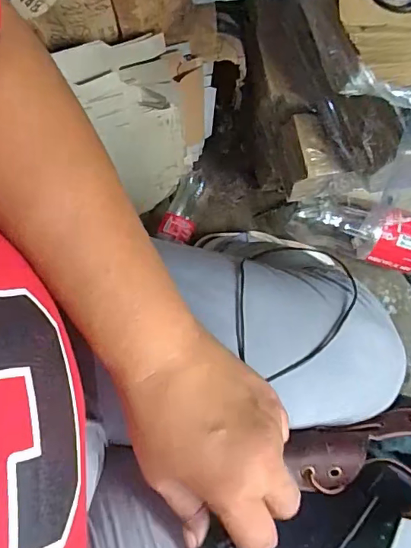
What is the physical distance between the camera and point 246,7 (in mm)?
613

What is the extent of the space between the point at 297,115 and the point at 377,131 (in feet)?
0.382

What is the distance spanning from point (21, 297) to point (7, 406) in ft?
0.177

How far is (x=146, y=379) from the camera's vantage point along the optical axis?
0.822 feet

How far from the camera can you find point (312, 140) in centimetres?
59.0

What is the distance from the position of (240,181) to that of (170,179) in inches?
5.03

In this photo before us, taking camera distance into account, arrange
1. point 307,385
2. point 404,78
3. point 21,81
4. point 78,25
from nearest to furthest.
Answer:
1. point 21,81
2. point 307,385
3. point 404,78
4. point 78,25

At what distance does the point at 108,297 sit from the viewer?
24.5 cm

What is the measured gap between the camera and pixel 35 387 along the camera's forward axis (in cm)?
21.2

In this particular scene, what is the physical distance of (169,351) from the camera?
25.5 cm

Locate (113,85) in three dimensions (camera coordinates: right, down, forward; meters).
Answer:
(-0.108, -0.220, 0.533)

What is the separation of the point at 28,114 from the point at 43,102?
0.035ft

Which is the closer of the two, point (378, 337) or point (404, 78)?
point (378, 337)

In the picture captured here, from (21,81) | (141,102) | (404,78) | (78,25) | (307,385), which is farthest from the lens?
(141,102)

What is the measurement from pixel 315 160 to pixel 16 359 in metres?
0.471

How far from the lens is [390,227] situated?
2.314 ft

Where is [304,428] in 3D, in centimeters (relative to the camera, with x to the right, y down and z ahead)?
(6.7, 10.5, 33.9)

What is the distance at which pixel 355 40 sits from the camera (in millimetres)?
350

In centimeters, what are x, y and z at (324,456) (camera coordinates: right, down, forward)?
(7.6, 11.7, 32.2)

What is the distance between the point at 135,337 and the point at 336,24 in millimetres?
280

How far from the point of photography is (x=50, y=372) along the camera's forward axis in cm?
22.4

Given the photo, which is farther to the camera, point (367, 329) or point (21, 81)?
point (367, 329)

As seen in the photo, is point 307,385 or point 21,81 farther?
point 307,385
